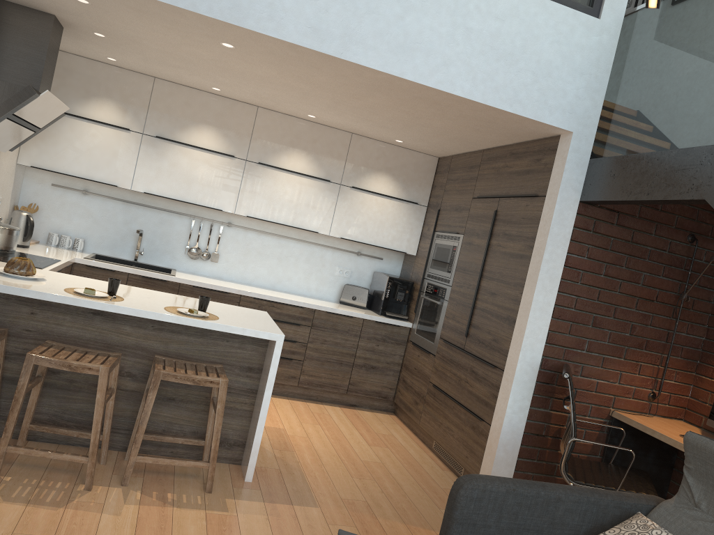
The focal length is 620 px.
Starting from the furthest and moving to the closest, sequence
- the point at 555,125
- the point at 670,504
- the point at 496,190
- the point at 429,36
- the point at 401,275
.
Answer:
the point at 401,275
the point at 496,190
the point at 555,125
the point at 429,36
the point at 670,504

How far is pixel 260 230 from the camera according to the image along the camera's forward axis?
18.6ft

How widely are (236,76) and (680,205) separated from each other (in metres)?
3.14

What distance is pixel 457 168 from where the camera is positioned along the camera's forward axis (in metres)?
5.35

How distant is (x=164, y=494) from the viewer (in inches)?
121

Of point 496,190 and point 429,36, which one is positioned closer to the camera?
point 429,36

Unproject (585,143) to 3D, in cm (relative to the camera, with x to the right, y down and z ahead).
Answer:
(141, -77, 382)

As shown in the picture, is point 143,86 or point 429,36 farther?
point 143,86

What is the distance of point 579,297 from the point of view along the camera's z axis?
12.9 feet

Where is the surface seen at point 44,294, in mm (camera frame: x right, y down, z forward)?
(-1558, 134, 3088)

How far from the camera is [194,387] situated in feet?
11.6

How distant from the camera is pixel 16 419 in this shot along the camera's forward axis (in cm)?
287

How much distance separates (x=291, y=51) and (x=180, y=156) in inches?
81.1

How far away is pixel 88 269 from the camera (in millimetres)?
4818

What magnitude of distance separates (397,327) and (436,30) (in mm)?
2783

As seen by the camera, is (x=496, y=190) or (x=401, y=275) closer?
(x=496, y=190)

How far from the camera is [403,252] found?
18.9 feet

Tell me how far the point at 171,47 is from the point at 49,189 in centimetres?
203

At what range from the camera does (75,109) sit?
194 inches

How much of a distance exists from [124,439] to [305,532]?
1193mm

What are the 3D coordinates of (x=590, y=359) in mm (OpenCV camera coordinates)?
(1504, 591, 3986)

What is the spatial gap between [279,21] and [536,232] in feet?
6.59

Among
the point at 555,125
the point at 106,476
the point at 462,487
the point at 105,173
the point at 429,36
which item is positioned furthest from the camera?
the point at 105,173
